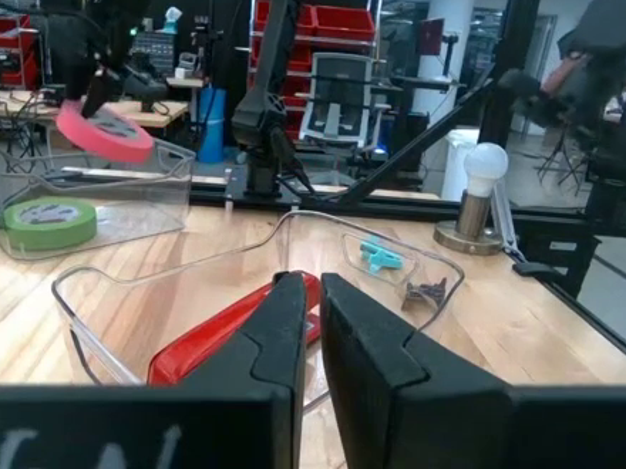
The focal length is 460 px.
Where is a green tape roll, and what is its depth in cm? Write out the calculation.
Position in the image: (49, 222)
Endpoints: (48, 198), (52, 249)
Span in pixels = sqrt((52 - 48)^2 + (249 - 198)^2) = 51 px
Real span ≈ 6.2 cm
Depth = focal length * real span / span in pixels = 460 * 6.2 / 51 = 55.9 cm
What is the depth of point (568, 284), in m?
0.806
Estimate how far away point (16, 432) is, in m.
0.034
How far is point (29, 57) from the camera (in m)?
4.124
